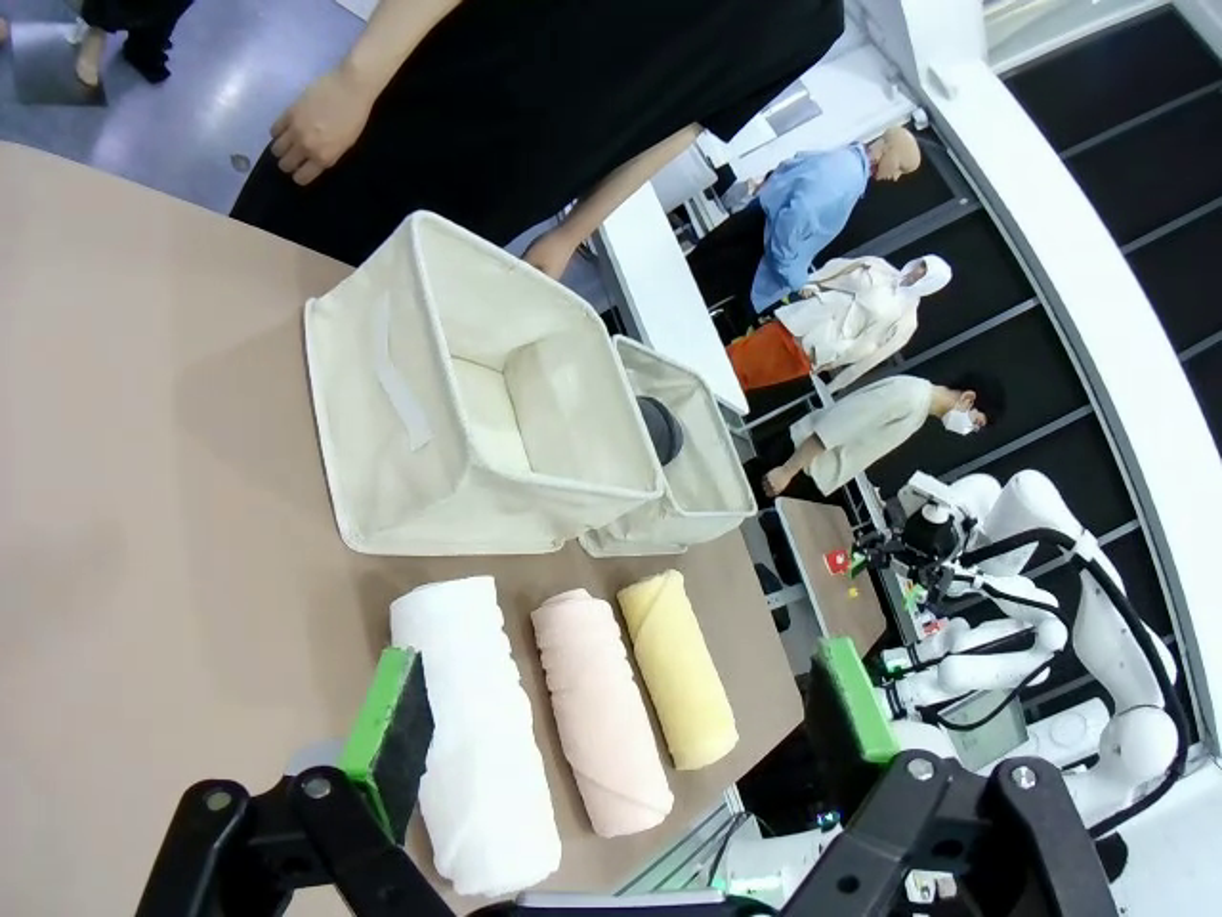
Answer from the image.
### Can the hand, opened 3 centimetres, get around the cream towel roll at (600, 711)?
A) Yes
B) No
B)

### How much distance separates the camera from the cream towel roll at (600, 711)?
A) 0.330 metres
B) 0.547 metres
B)

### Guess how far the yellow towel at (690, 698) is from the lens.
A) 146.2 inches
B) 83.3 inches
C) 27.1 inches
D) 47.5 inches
C)

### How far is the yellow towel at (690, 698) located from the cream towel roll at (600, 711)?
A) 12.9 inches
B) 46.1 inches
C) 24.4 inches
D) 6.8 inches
D)

